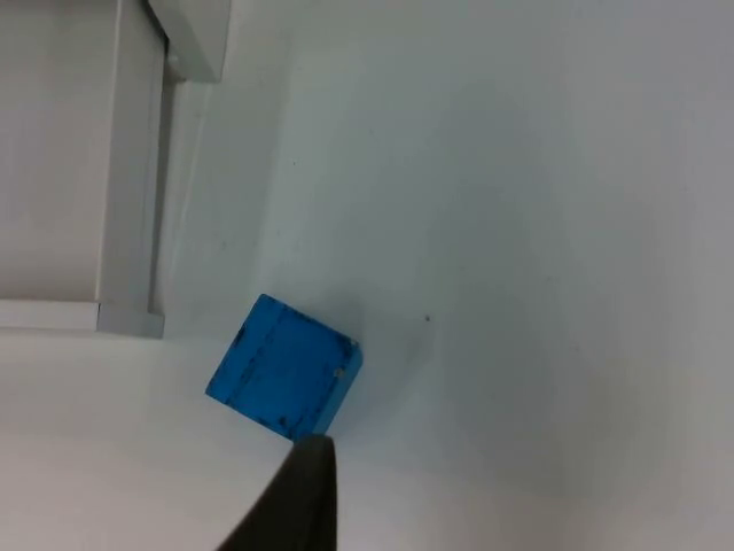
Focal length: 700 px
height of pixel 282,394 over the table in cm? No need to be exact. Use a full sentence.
Relative to the table, the height of pixel 282,394 is 5 centimeters.

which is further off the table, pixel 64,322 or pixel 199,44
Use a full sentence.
The one that's higher is pixel 64,322.

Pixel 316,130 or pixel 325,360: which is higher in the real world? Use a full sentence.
The one that's higher is pixel 325,360.

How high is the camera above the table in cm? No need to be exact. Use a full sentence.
The lens's height over the table is 34 centimeters.

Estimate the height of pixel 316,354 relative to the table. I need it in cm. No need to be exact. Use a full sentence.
Pixel 316,354 is 5 centimeters above the table.

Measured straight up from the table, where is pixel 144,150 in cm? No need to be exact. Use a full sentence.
Measured up from the table, pixel 144,150 is at 4 centimeters.

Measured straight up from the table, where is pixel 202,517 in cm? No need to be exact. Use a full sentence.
Measured up from the table, pixel 202,517 is at 0 centimeters.

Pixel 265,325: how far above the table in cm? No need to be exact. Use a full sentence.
Relative to the table, the height of pixel 265,325 is 5 centimeters.

